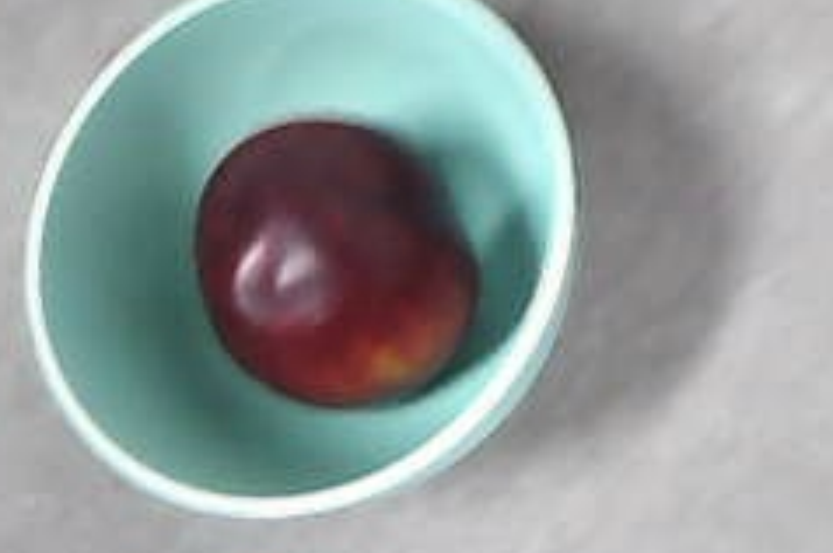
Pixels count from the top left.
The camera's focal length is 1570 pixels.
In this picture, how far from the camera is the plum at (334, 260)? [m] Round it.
0.31 m

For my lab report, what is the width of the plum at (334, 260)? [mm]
51 mm

